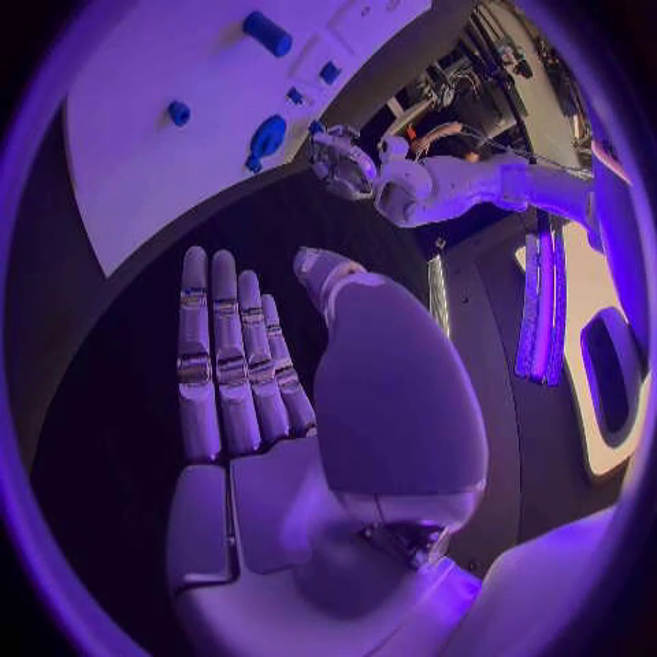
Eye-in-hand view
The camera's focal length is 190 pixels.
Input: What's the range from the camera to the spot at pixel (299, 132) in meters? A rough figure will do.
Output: The camera is 0.3 m from the spot at pixel (299, 132).
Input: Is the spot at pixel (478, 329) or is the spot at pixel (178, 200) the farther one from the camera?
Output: The spot at pixel (478, 329) is the more distant one.
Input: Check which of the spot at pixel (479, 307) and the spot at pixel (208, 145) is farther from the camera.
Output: The spot at pixel (479, 307), I'd say.
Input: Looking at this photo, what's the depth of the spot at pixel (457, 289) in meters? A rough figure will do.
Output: 1.7 m from the camera.
